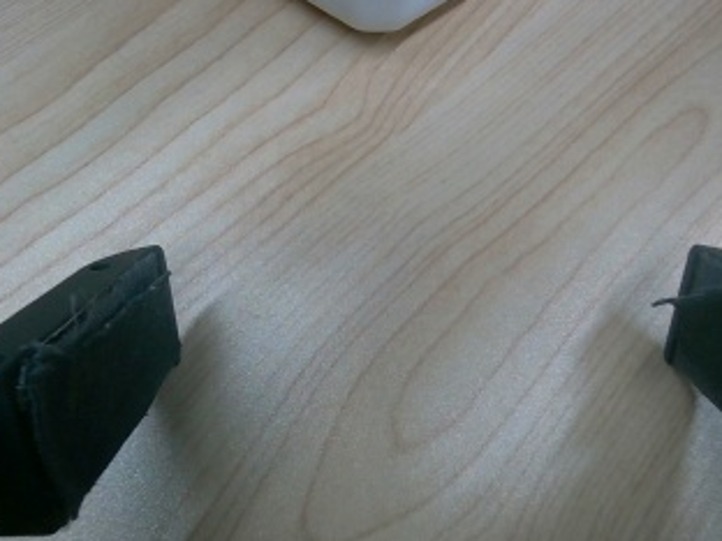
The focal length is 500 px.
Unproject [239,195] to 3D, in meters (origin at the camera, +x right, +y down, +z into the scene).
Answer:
(-0.028, -0.017, 0.116)

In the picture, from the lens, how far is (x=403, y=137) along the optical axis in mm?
120

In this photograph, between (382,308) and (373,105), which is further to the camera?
(373,105)

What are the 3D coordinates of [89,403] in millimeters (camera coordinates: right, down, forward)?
(-35, 17, 65)

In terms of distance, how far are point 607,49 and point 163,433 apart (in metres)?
0.139

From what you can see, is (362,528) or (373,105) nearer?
(362,528)

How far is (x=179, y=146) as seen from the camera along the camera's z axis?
0.400 feet

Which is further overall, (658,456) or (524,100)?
(524,100)

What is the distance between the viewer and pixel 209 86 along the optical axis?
0.423 ft

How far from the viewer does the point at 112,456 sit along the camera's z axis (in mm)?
70

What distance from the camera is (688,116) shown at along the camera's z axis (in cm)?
11.8

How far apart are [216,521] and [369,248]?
60 millimetres

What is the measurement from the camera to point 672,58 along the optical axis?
0.125 m

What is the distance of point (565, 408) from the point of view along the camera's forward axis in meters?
0.094

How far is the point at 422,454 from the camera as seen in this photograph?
0.303 ft

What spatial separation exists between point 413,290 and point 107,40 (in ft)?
0.352

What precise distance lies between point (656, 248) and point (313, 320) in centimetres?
7.5
